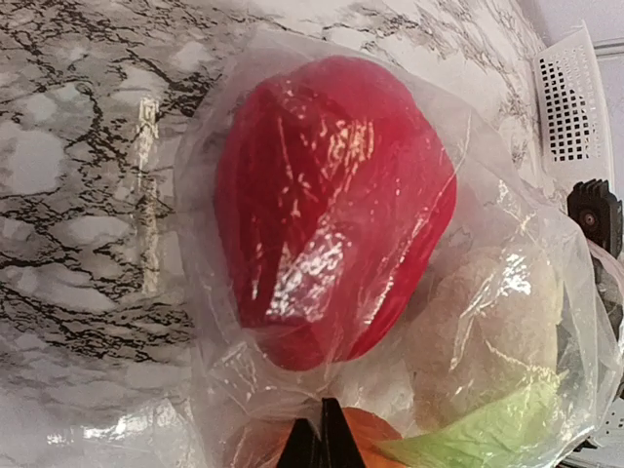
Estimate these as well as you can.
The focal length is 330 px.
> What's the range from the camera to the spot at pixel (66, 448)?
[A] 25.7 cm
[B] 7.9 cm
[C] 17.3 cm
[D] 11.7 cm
[B] 7.9 cm
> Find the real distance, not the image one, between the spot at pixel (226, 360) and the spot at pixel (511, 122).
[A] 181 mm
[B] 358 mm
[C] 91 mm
[B] 358 mm
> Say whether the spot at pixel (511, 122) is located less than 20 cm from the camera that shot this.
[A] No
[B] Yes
[A] No
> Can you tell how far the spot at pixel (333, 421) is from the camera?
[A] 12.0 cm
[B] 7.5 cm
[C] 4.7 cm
[B] 7.5 cm
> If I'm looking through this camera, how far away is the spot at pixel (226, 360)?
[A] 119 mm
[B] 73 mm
[A] 119 mm
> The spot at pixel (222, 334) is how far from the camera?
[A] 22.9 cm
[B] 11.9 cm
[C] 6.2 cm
[B] 11.9 cm
